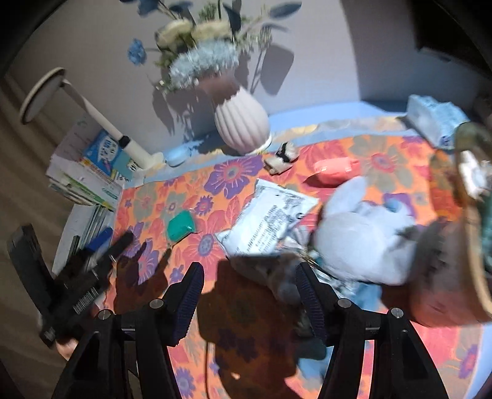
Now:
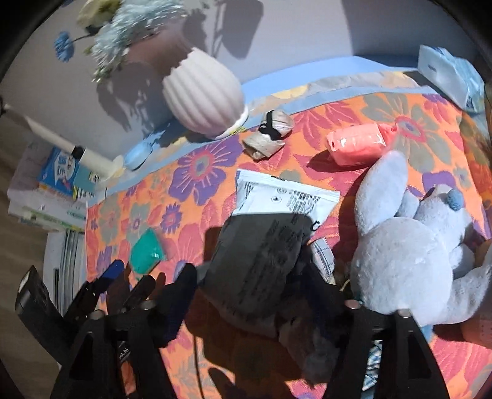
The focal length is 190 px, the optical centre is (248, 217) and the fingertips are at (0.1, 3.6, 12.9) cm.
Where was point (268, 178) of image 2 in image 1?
[276, 186]
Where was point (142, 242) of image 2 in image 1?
[179, 218]
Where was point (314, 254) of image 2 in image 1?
[296, 232]
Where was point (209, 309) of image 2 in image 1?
[221, 267]
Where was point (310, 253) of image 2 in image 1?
[294, 231]
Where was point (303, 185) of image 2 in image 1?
[297, 193]
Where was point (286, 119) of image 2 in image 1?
[295, 149]
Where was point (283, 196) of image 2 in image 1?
[282, 194]
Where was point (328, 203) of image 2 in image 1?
[309, 203]
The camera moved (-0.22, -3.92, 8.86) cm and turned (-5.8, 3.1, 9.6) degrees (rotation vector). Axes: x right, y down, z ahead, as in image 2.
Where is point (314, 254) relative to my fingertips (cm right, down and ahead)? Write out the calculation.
In image 1: (296, 232)
Lens distortion: small
Without the rotation = (296, 232) rotated by (5.8, -3.1, -9.6) degrees = (285, 206)
Parallax in y = 206 − 254 = -48 px
Pixels from centre = 206 − 217 = -11 px
Depth = (focal length × move down − pixels from centre × move ahead) ÷ parallax = (190 × (-3.92) − (-11) × 8.86) ÷ (-48) = (-744.8 − (-97.46)) ÷ (-48) = -647.34 ÷ (-48) = 13.5 cm
Right of the camera ≈ 5.0 cm
Down from the camera ≈ 2.7 cm
From the fingertips = (right, down, depth) − fingertips = (5.0, 2.7, 13.5) − (0.1, 3.6, 12.9) = (4.9, -0.9, 0.6) cm
Between the fingers? maybe
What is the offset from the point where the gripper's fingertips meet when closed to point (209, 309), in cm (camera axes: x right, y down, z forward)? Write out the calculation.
In image 1: (221, 267)
Lens distortion: too large to triangulate
Depth ≈ 16.4 cm
Right of the camera ≈ -3.7 cm
Down from the camera ≈ 8.8 cm
From the fingertips = (right, down, depth) − fingertips = (-3.7, 8.8, 16.4) − (0.1, 3.6, 12.9) = (-3.8, 5.2, 3.5) cm
Between the fingers? no
